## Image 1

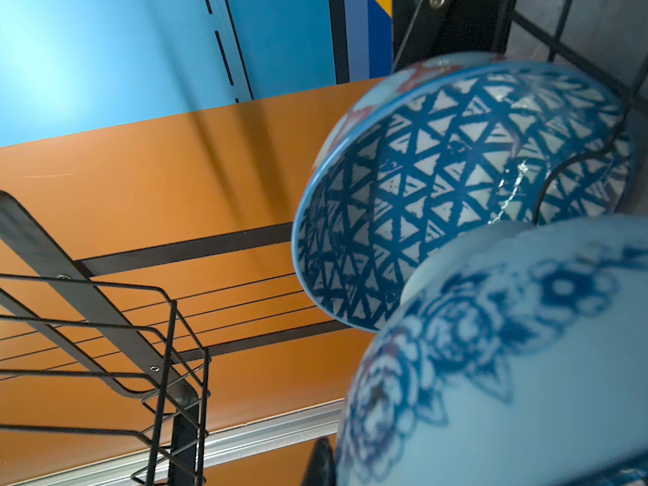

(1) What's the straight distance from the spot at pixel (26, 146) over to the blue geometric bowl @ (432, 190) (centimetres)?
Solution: About 29.1 centimetres
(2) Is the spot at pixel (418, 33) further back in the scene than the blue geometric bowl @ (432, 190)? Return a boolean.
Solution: False
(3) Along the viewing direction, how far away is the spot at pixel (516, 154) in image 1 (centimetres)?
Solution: About 15.2 centimetres
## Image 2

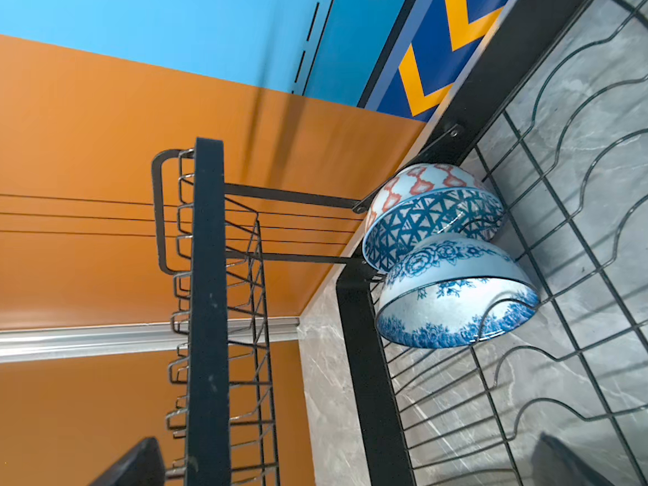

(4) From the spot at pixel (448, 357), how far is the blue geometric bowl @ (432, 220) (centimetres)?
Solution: About 16.7 centimetres
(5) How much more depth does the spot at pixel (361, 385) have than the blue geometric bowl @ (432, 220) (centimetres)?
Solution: About 16.4 centimetres
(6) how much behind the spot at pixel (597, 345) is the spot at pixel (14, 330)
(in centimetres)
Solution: About 50.6 centimetres
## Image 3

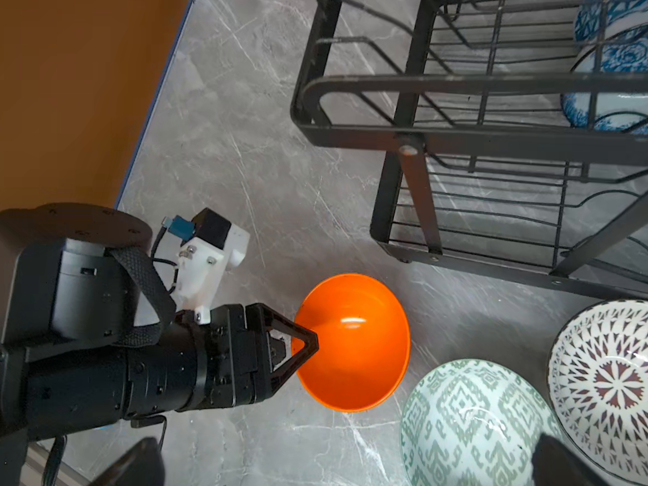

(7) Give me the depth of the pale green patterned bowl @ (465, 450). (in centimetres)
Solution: About 31.7 centimetres
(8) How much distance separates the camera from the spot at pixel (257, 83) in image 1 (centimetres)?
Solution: About 27.5 centimetres
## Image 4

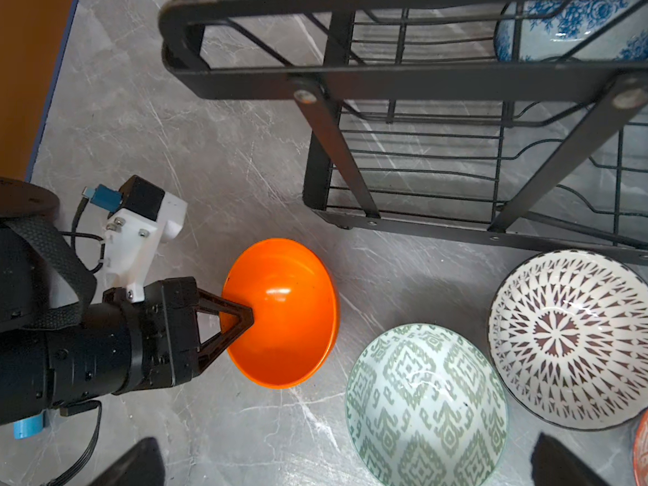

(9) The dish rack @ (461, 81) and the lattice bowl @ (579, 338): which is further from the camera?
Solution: The lattice bowl
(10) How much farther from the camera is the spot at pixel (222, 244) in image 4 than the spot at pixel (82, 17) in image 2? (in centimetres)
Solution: 9.4 centimetres
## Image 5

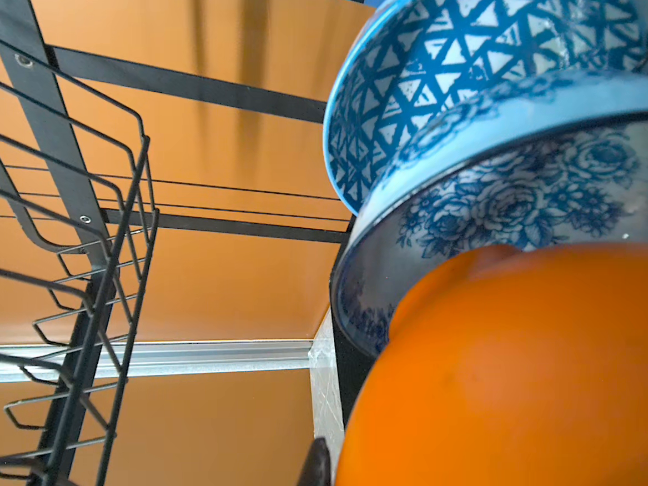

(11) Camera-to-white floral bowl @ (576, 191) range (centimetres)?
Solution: About 12.8 centimetres
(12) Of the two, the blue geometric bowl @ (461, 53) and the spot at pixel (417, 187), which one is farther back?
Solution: The blue geometric bowl @ (461, 53)
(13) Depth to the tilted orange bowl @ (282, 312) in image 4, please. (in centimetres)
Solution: About 34.7 centimetres
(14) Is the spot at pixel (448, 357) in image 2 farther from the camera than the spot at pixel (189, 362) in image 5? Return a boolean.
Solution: False
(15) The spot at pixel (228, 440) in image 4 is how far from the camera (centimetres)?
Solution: About 37.7 centimetres
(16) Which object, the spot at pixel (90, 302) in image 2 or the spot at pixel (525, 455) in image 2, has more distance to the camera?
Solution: The spot at pixel (90, 302) in image 2
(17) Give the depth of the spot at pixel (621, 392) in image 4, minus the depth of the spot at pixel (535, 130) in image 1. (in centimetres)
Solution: 10.6 centimetres
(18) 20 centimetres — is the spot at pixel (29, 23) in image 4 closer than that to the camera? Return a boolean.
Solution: False
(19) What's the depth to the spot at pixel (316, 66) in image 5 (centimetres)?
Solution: About 31.8 centimetres
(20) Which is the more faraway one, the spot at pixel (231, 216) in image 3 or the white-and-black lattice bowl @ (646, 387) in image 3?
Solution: The spot at pixel (231, 216) in image 3
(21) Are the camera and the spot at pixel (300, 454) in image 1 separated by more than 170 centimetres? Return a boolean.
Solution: False
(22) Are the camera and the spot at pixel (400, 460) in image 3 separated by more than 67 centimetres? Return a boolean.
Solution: False
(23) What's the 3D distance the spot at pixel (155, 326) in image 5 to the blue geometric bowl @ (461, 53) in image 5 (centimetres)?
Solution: About 65.0 centimetres
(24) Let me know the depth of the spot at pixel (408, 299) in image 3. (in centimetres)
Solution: About 37.6 centimetres
